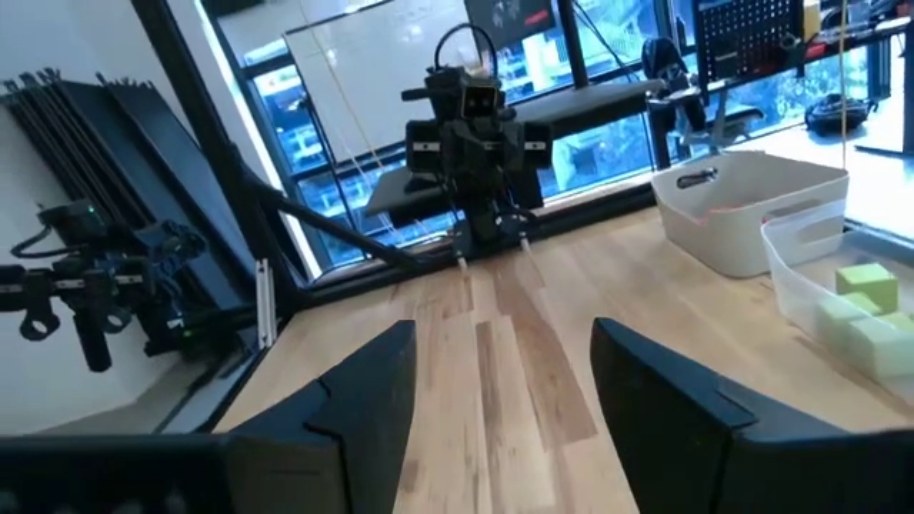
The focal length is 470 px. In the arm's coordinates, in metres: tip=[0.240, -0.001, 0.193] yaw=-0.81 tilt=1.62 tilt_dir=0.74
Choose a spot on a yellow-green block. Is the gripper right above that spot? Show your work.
Yellow-green block: pixel (880, 354)
Spot straight below the gripper: below the picture
Error right in the picture: about 0.226 m
Error up in the picture: about 0.172 m
Picture right, in the arm's axes = (cos(yaw), sin(yaw)) = (cos(-0.81), sin(-0.81)) = (0.689, -0.724)
Picture up, in the arm's axes = (-sin(yaw), cos(yaw)) = (0.724, 0.689)
Move = error right * picture right + error up * picture up = 0.226 * (0.689, -0.724) + 0.172 * (0.724, 0.689) = (0.280, -0.045) m
New position = tip + move = (0.240, -0.001) + (0.280, -0.045) = (0.520, -0.046) m
Distance to move = sqrt(0.280^2 + (-0.045)^2) = 0.284 m
Lined up (within 0.02 m)? 0.284 >= 0.02, so no
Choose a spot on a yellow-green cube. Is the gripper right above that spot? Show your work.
Yellow-green cube: pixel (843, 309)
Spot straight below the gripper: below the picture
Error right in the picture: about 0.222 m
Error up in the picture: about 0.196 m
Picture right, in the arm's axes = (cos(yaw), sin(yaw)) = (cos(-0.81), sin(-0.81)) = (0.689, -0.724)
Picture up, in the arm's axes = (-sin(yaw), cos(yaw)) = (0.724, 0.689)
Move = error right * picture right + error up * picture up = 0.222 * (0.689, -0.724) + 0.196 * (0.724, 0.689) = (0.295, -0.026) m
New position = tip + move = (0.240, -0.001) + (0.295, -0.026) = (0.535, -0.027) m
Distance to move = sqrt(0.295^2 + (-0.026)^2) = 0.296 m
Lined up (within 0.02 m)? 0.296 >= 0.02, so no
